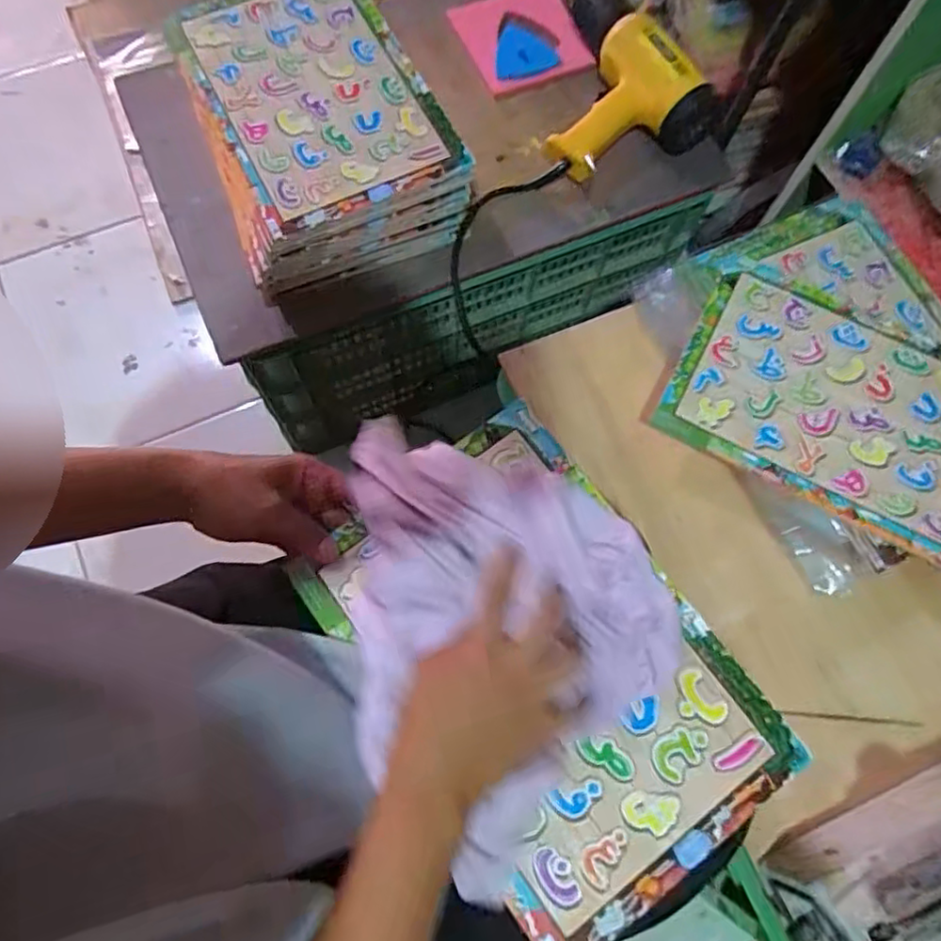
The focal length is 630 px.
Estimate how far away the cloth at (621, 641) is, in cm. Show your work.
Edges: (477, 457), (490, 906)
Actual size ≈ 28.5 cm
Size in the image = √((490 - 477)² + (906 - 457)²) = 449 px
Depth = focal length × actual size / size in the image = 630 × 28.5 / 449 = 40.0 cm
